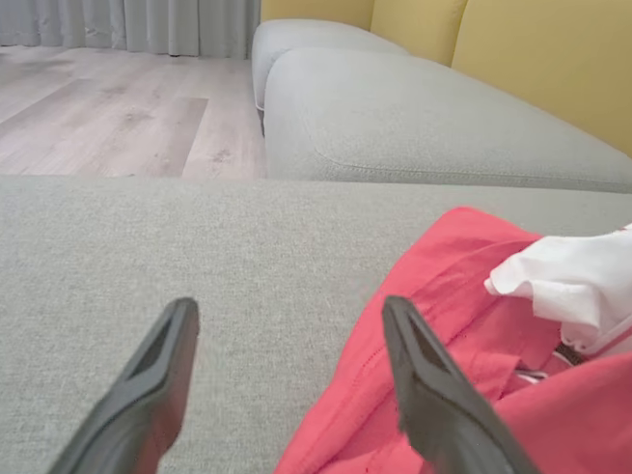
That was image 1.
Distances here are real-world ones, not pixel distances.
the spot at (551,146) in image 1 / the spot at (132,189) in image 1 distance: 2.0 feet
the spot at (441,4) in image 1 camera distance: 5.8 feet
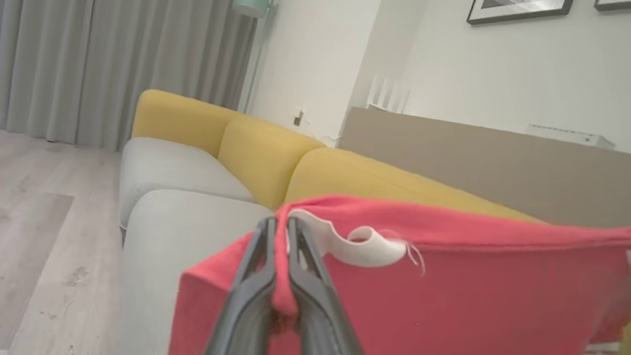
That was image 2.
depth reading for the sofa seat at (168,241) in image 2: 2.8 feet
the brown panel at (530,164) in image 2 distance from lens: 3.3 feet
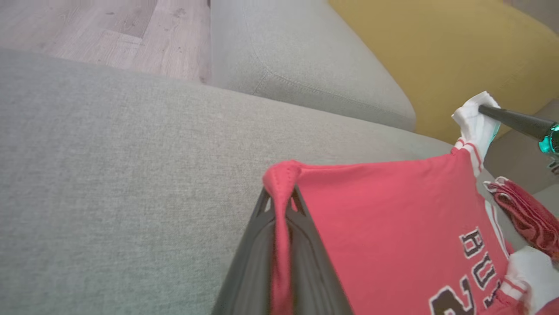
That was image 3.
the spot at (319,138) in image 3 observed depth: 0.9 feet
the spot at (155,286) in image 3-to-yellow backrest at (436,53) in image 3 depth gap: 1.8 feet
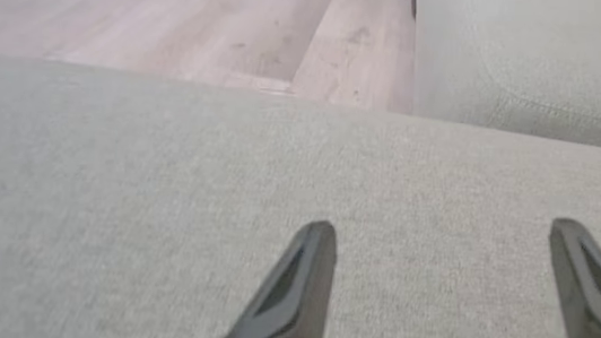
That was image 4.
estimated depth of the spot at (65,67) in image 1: 9.0 feet
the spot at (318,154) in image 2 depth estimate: 4.7 feet
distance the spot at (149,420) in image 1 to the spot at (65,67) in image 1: 10.5 feet
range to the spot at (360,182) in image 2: 3.7 feet
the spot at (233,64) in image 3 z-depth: 1.6 feet
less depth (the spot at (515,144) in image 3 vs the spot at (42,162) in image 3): The spot at (42,162) in image 3
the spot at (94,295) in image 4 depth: 0.7 feet
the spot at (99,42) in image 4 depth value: 4.3 feet
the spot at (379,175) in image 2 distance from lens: 3.6 feet
